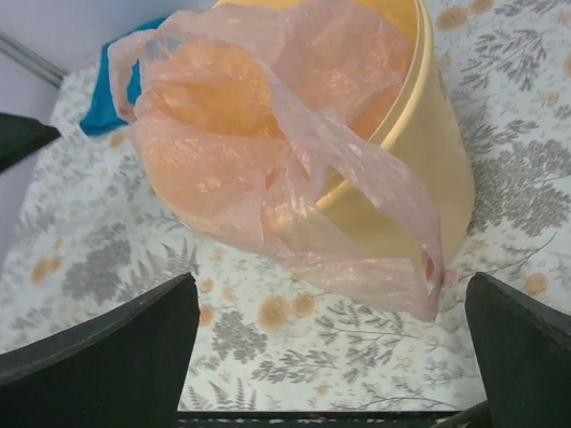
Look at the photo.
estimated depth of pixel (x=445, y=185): 36.3 cm
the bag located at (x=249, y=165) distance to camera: 33.8 cm
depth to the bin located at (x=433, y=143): 31.3 cm
